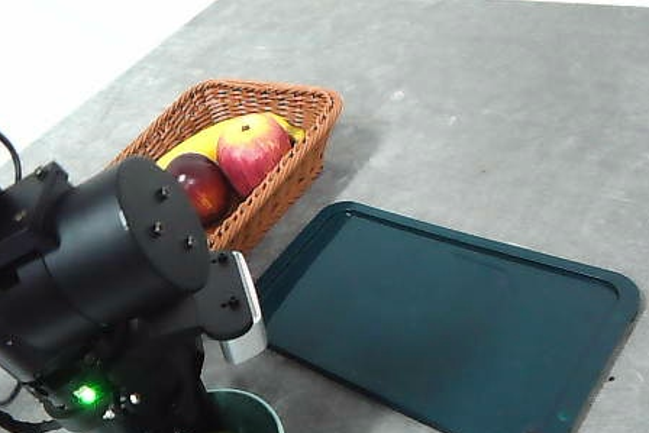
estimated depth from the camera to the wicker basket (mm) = 564
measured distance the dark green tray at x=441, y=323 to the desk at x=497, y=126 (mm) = 251
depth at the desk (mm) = 625
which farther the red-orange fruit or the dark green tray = red-orange fruit
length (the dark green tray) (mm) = 270
